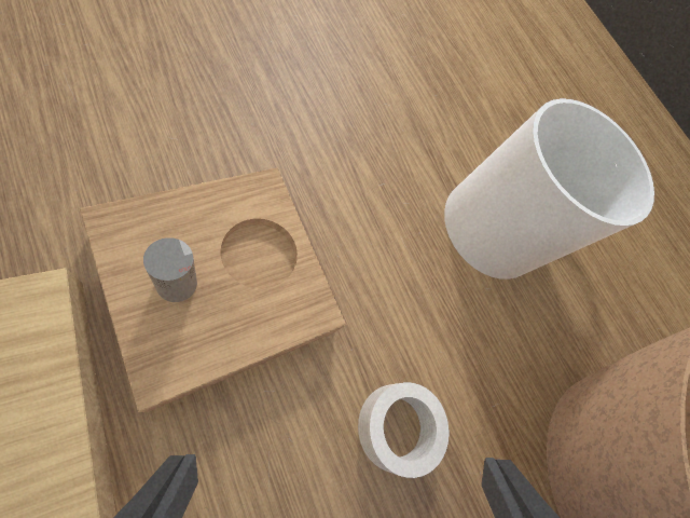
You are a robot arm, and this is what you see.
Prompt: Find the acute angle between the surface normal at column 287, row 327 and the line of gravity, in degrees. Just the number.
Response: 0

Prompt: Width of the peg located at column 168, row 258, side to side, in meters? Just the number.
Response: 0.02

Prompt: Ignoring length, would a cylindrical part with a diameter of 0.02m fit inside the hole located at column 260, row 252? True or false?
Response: True

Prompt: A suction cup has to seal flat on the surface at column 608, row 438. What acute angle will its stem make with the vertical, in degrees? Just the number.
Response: 76

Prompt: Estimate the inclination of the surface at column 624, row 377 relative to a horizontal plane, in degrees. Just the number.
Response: 76

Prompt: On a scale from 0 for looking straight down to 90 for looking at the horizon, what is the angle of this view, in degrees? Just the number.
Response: 28

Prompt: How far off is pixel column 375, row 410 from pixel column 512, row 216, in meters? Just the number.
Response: 0.14

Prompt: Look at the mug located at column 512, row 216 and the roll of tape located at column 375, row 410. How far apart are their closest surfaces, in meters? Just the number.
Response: 0.11

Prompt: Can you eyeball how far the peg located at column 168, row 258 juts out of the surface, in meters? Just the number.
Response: 0.04

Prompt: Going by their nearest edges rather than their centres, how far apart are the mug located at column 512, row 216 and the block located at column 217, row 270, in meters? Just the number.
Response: 0.11

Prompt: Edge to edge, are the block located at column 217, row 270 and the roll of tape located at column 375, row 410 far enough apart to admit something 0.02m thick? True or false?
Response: True

